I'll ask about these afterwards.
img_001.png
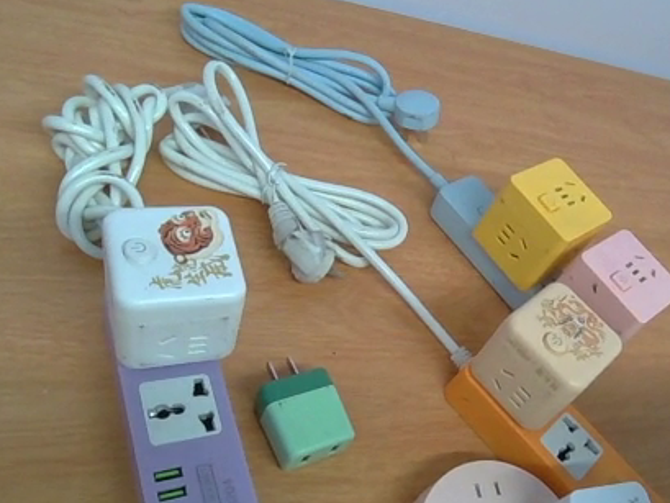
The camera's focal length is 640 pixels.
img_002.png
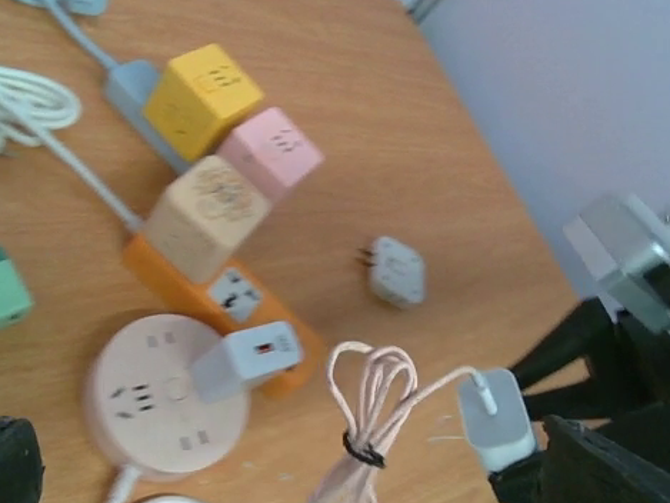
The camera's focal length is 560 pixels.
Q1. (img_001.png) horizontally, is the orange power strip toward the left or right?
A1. right

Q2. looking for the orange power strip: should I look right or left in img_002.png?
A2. left

